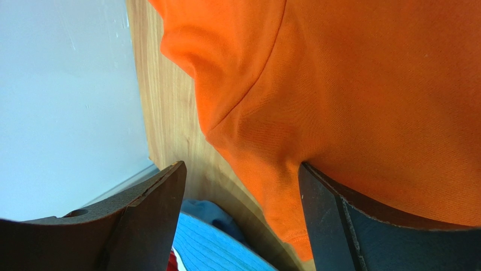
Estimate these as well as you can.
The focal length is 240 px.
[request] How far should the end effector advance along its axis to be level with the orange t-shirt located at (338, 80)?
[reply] Approximately 7 millimeters.
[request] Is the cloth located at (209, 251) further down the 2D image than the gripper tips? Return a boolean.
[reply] True.
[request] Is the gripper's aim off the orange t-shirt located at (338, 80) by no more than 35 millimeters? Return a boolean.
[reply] false
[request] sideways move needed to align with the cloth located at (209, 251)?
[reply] From here, 29 millimeters to the left.
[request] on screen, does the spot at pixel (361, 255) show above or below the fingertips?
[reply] In the photo, the spot at pixel (361, 255) is below the fingertips.
